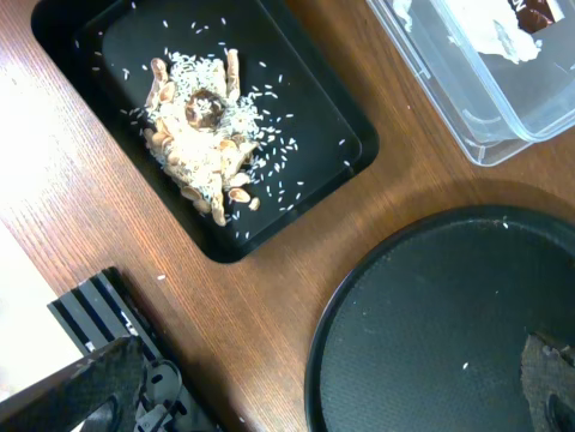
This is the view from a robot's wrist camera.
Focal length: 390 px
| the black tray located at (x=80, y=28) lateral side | left |
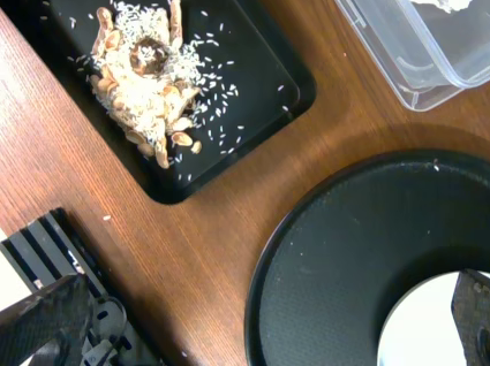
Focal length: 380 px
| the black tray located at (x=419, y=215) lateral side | right |
